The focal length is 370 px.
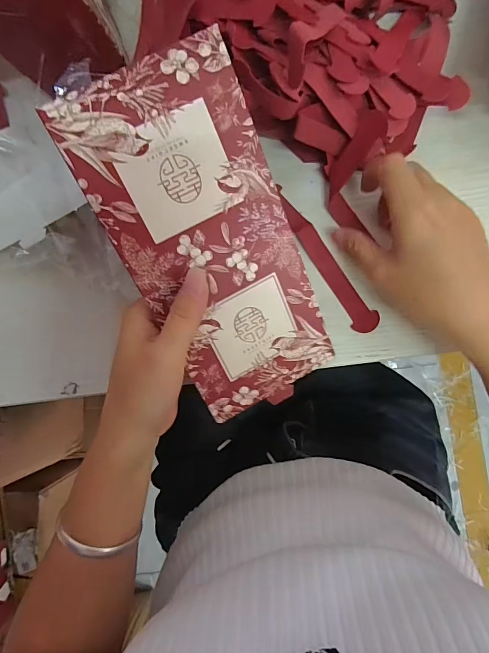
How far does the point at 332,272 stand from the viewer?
284mm

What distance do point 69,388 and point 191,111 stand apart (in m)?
0.21

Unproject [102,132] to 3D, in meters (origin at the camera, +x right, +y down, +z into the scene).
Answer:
(-0.072, -0.098, 0.189)

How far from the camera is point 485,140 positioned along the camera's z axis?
0.28 metres

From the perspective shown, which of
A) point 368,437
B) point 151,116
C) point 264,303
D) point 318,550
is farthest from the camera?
point 368,437

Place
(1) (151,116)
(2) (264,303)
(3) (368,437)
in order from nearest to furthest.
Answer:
(1) (151,116)
(2) (264,303)
(3) (368,437)

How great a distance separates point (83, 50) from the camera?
253mm

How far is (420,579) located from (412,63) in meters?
0.35

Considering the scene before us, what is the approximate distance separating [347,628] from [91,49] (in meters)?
0.39

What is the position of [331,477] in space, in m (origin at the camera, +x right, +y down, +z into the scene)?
(0.076, 0.132, 0.324)

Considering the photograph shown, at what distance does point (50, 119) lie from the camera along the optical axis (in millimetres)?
183

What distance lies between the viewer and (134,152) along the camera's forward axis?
194 mm

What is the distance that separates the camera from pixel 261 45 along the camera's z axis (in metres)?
0.24

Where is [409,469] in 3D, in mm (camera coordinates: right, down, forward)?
(177, 153, 397)

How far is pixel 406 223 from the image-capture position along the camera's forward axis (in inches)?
8.82

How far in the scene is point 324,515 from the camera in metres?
0.29

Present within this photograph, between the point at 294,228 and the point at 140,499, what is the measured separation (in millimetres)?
223

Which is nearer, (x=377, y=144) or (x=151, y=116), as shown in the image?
(x=151, y=116)

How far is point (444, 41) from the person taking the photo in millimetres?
265

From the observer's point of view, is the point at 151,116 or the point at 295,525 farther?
the point at 295,525

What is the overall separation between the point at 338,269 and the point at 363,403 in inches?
8.01

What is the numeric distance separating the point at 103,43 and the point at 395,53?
20.0 cm

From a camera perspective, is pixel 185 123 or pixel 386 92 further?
pixel 386 92
